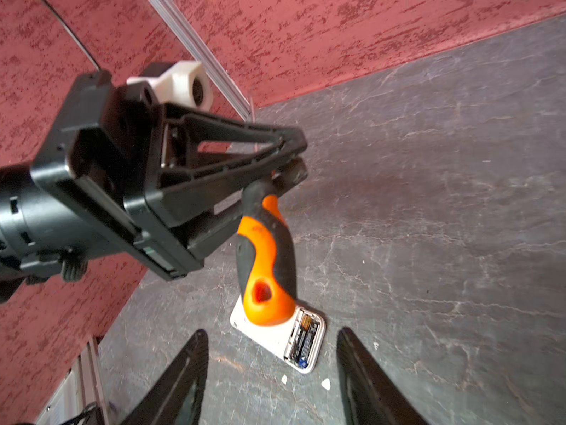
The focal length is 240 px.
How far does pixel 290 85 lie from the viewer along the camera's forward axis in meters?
0.63

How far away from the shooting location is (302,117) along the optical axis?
1.759 ft

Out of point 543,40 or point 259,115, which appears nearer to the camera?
point 543,40

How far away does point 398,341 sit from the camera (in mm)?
223

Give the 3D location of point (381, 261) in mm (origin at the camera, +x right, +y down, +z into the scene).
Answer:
(107, 49, 269)

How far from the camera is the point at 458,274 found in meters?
0.23

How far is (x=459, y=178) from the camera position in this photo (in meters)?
0.27

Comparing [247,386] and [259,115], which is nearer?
[247,386]

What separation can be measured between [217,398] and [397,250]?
26.9cm

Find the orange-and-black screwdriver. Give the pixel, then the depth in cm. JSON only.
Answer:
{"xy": [266, 257], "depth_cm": 9.4}

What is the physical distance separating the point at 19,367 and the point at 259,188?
2.380 ft

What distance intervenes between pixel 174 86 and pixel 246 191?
0.10m

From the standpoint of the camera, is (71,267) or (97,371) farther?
(97,371)

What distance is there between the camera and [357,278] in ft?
0.90

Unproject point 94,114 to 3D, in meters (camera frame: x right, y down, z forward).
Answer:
(-0.073, -0.036, 0.087)

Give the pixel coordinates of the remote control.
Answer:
[264, 332]

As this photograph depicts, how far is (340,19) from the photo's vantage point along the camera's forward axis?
0.44m

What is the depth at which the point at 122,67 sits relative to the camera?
0.54 meters

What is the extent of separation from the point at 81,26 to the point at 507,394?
826mm
